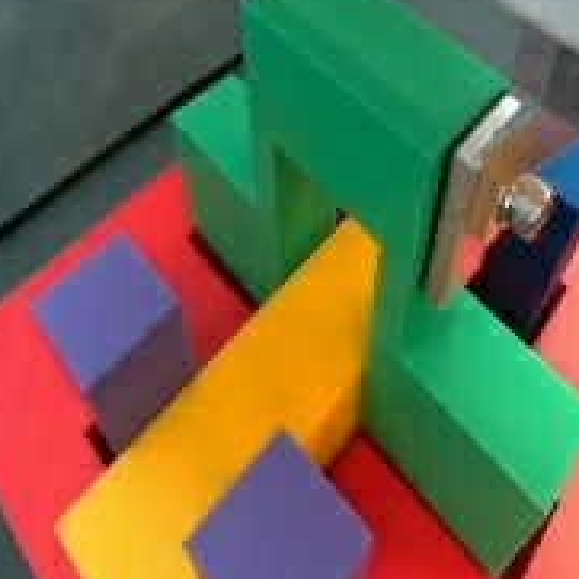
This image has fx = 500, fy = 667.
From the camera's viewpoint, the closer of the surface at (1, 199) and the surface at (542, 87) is the surface at (542, 87).
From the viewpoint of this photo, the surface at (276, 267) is eighteen centimetres away.
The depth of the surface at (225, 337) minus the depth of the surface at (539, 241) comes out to three centimetres.
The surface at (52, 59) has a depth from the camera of thirty-one centimetres.
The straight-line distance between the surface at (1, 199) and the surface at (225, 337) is eighteen centimetres.
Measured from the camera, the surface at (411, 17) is twelve centimetres away.
